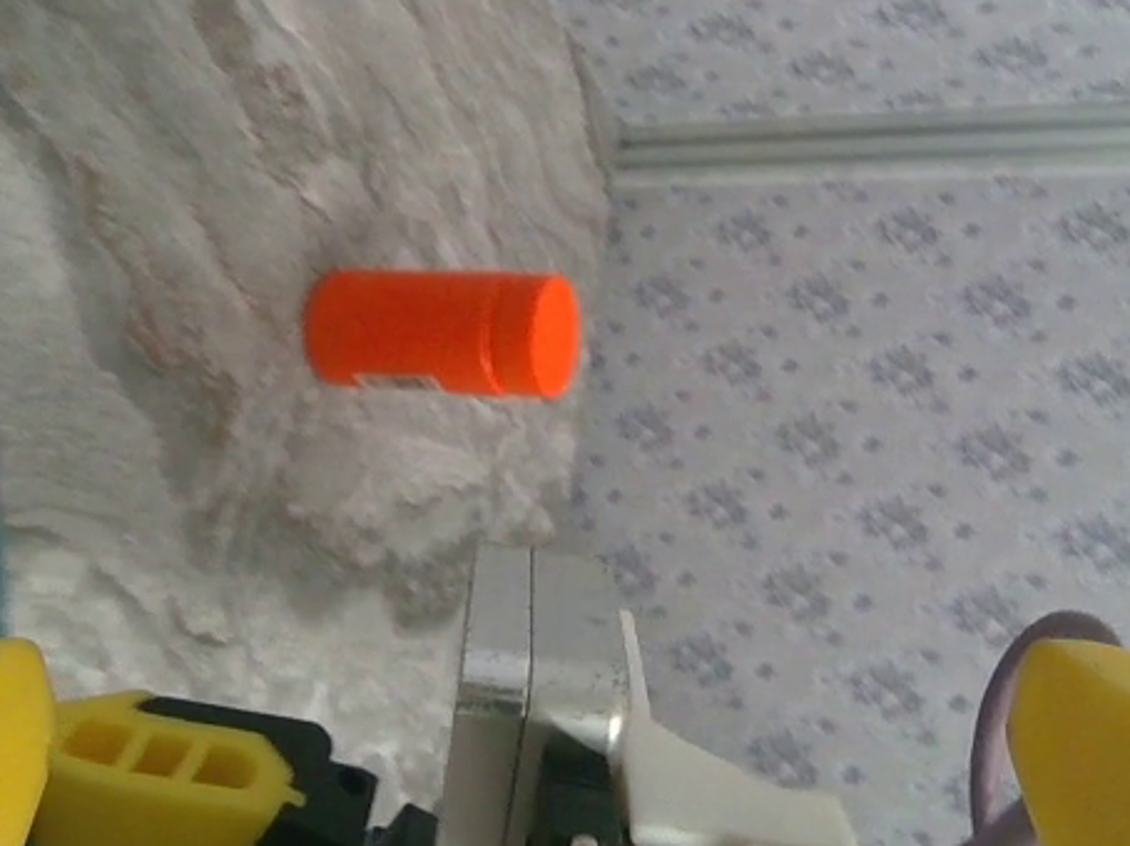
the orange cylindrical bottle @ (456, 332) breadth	5 cm
